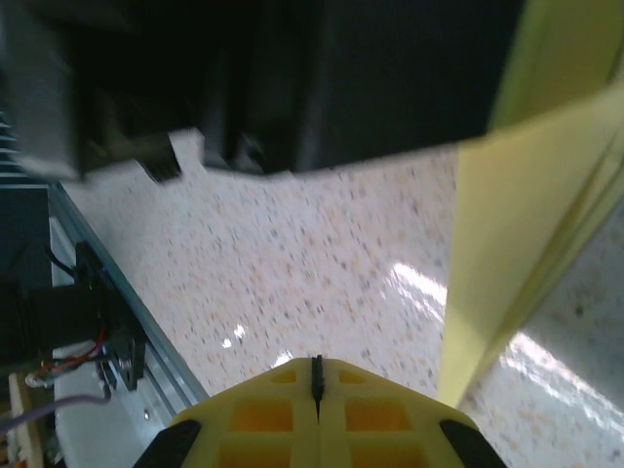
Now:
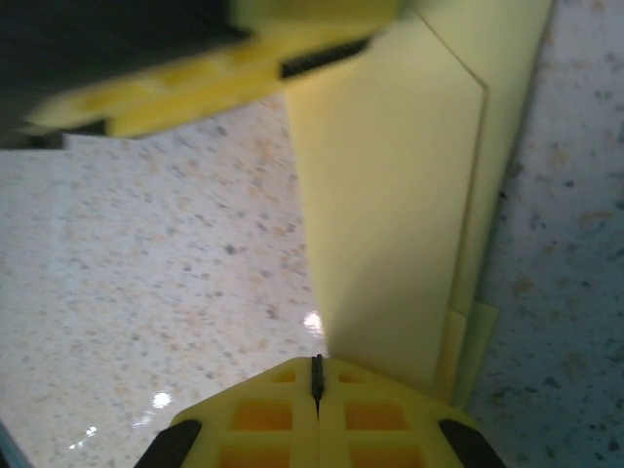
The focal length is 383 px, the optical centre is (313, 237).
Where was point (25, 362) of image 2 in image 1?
[169, 256]
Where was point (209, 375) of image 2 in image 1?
[343, 265]
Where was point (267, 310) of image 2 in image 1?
[410, 205]
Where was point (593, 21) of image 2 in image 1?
out of view
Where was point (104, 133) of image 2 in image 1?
moved
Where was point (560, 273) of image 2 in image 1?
out of view
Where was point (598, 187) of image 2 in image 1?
out of view
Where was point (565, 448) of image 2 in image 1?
out of view
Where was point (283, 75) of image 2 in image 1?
moved
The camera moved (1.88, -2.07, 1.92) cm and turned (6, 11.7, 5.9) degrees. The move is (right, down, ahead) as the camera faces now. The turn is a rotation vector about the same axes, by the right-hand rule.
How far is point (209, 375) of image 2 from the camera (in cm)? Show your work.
In image 1: (343, 265)
Lens distortion: small
Corrected for the turn = (343, 265) rotated by (-6, -11.7, -5.9) degrees = (269, 307)
Parallax in y = 307 − 375 = -68 px
Pixels from centre = 307 − 237 = 70 px
Depth = (focal length × move down − pixels from centre × move ahead) ÷ parallax = (383 × (-2.07) − 70 × 1.92) ÷ (-68) = (-792.81 − 134.4) ÷ (-68) = -927.21 ÷ (-68) = 13.6 cm
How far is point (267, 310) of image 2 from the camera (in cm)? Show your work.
In image 1: (410, 205)
Lens distortion: small
Corrected for the turn = (410, 205) rotated by (-6, -11.7, -5.9) degrees = (328, 240)
Parallax in y = 240 − 310 = -70 px
Pixels from centre = 240 − 237 = 3 px
Depth = (focal length × move down − pixels from centre × move ahead) ÷ parallax = (383 × (-2.07) − 3 × 1.92) ÷ (-70) = (-792.81 − 5.76) ÷ (-70) = -798.57 ÷ (-70) = 11.4 cm
